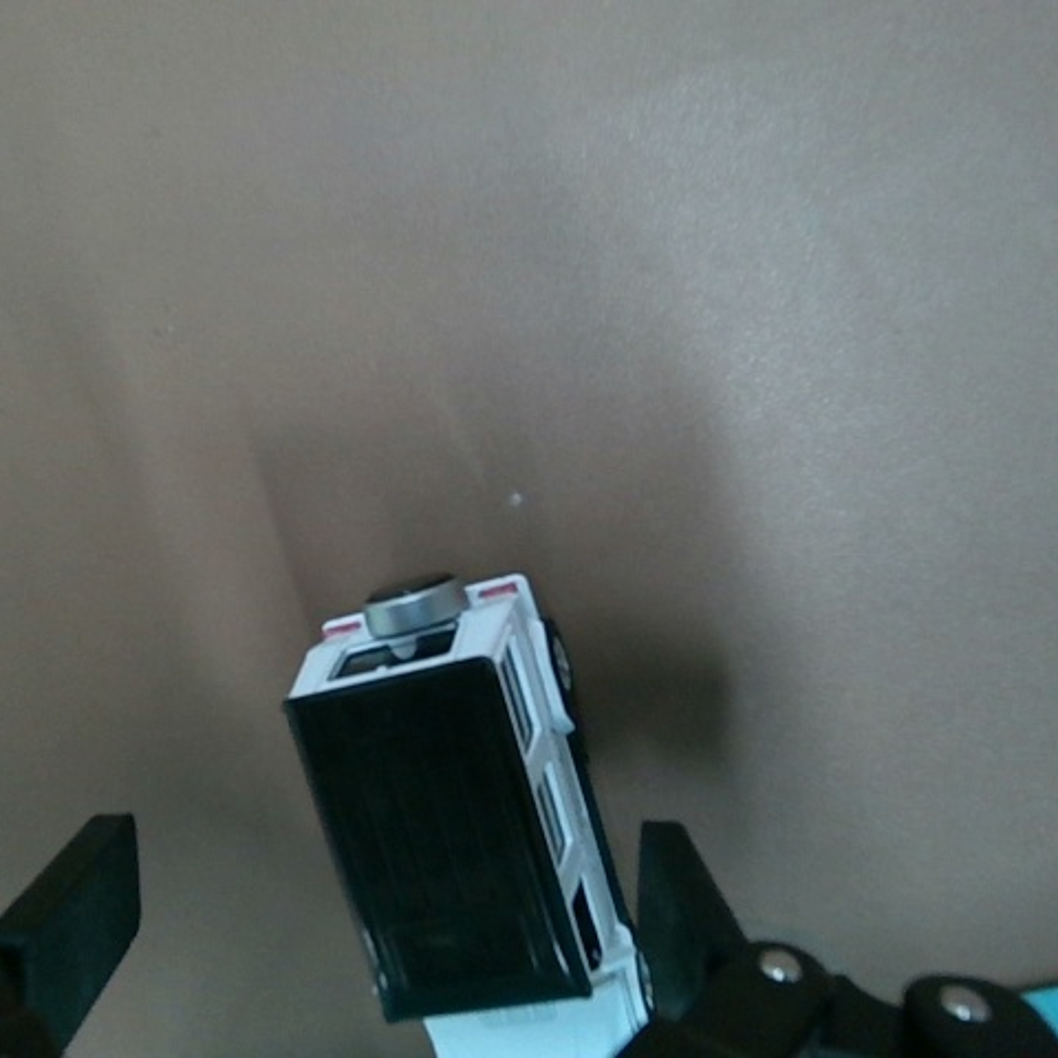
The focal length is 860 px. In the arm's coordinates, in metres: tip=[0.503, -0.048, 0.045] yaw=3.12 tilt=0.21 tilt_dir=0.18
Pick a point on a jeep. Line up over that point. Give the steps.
Jeep: pixel (457, 851)
Going straight down, the gripper lands at: (396, 842)
Offset right in the picture ≈ 0.014 m
Offset up in the picture ≈ 0.007 m
Picture right, in the arm's axes = (cos(yaw), sin(yaw)) = (cos(3.12), sin(3.12)) = (-1.000, 0.022)
Picture up, in the arm's axes = (-sin(yaw), cos(yaw)) = (-0.022, -1.000)
Move = offset right × picture right + offset up × picture up = 0.014 × (-1.000, 0.022) + 0.007 × (-0.022, -1.000) = (-0.014, -0.007) m
New position = tip + move = (0.503, -0.048) + (-0.014, -0.007) = (0.489, -0.055) m
Distance to move = √((-0.014)² + (-0.007)²) = 0.016 m
Already lined up (within 0.02 m)? 0.016 < 0.02, so yes
